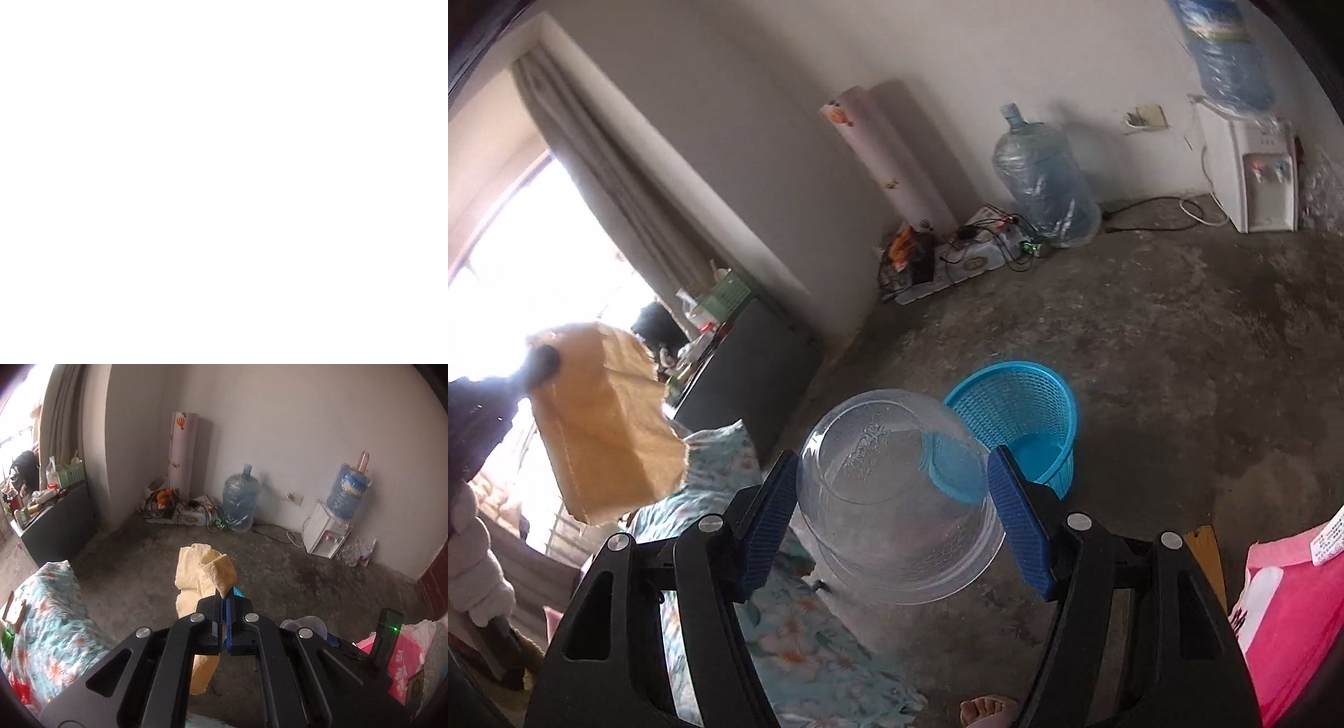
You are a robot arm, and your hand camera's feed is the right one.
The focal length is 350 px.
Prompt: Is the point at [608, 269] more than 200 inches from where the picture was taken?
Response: no

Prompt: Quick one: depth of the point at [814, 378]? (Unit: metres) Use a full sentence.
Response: The point at [814, 378] appears at a camera distance of 1.424 metres.

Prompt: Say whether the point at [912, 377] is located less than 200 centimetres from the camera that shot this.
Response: yes

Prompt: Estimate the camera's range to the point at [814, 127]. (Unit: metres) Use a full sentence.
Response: The point at [814, 127] has a depth from the camera of 1.261 metres.

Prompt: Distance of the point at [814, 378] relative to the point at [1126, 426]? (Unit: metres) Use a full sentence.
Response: The segment joining the point at [1126, 426] and the point at [814, 378] has a length of 1.172 metres.

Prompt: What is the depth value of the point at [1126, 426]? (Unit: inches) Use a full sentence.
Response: The distance between the lens and the point at [1126, 426] is 22.3 inches.

